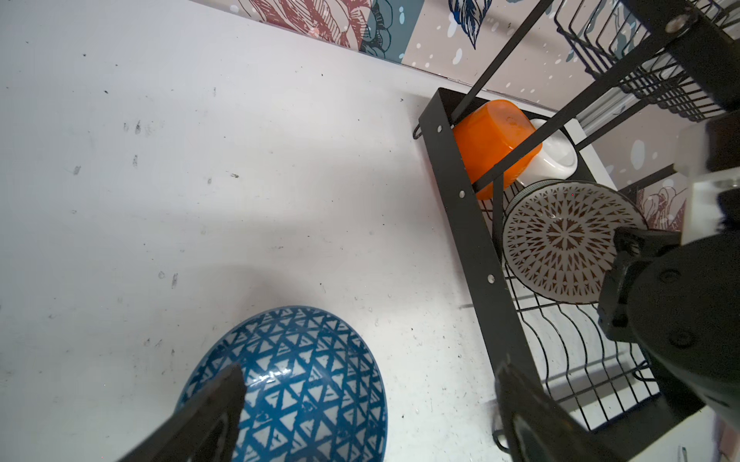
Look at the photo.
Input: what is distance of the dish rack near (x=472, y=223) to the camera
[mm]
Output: 294 millimetres
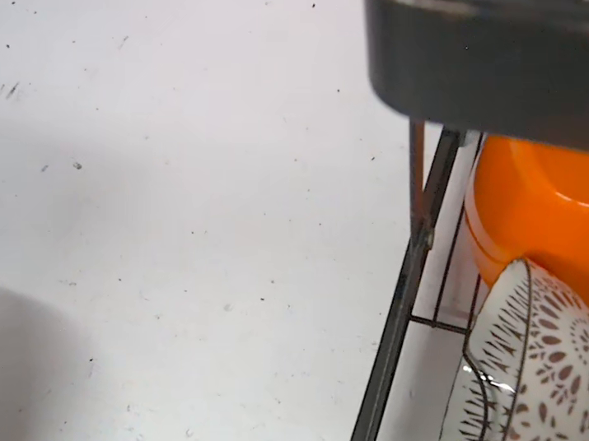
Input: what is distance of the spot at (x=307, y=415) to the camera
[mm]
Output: 290 millimetres
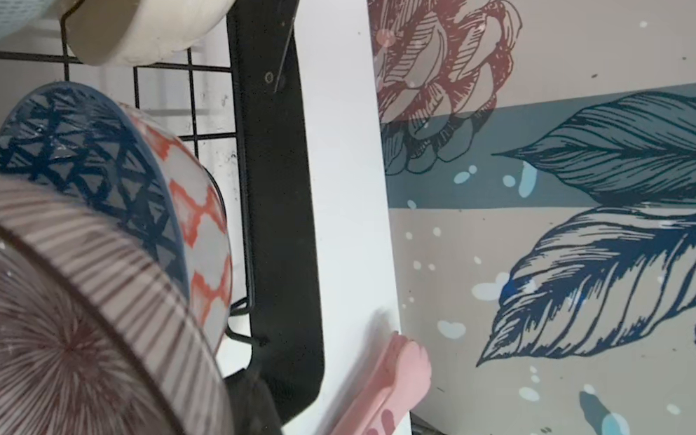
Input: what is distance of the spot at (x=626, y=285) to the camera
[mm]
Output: 446 millimetres
